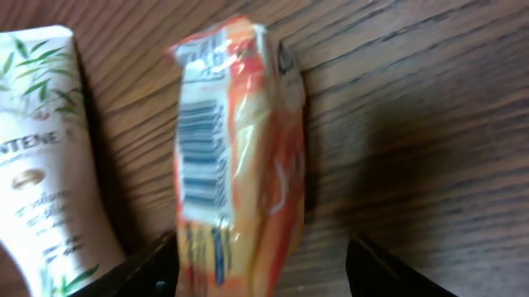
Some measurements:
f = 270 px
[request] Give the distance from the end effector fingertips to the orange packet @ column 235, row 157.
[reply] Roughly 47 millimeters.
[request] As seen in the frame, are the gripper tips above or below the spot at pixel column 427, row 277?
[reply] Above.
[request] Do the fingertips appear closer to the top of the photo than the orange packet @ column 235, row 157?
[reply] No.
